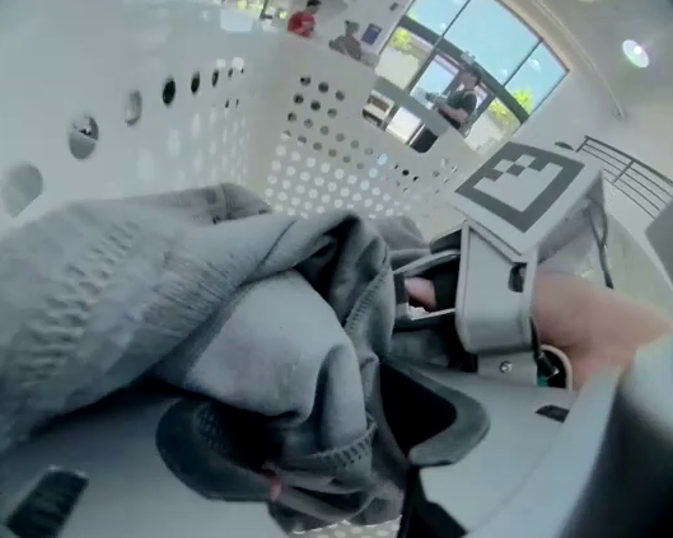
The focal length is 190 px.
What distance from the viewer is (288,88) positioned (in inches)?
4.48

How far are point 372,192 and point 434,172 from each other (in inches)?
2.78

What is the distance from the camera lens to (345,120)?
0.454 feet

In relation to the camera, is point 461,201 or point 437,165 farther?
point 437,165

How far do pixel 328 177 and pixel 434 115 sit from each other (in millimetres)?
116

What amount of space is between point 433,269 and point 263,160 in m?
0.169

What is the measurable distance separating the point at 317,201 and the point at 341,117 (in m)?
0.088

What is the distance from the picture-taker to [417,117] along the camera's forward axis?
0.452 ft

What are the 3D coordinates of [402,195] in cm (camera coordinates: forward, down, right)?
(19.8, -8.1, 7.3)

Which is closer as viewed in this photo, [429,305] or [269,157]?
[429,305]

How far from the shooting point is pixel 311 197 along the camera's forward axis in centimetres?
19.6

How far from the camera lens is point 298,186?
0.184 meters

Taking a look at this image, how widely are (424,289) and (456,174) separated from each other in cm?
16.2

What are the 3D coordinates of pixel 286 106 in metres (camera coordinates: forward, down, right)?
(0.125, -0.133, -0.039)

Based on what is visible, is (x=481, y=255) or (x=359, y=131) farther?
(x=359, y=131)

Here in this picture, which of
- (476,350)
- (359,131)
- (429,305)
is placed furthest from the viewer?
(359,131)

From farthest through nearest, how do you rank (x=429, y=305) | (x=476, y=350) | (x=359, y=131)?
1. (x=359, y=131)
2. (x=429, y=305)
3. (x=476, y=350)

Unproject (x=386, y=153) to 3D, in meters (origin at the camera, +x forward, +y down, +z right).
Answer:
(0.163, -0.109, 0.048)

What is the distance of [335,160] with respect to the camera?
0.546 feet

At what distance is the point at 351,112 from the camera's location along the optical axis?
5.26 inches

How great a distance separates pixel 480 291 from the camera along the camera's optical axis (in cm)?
6.7

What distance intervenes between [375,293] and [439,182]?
0.170 meters

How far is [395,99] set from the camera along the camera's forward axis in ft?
0.415
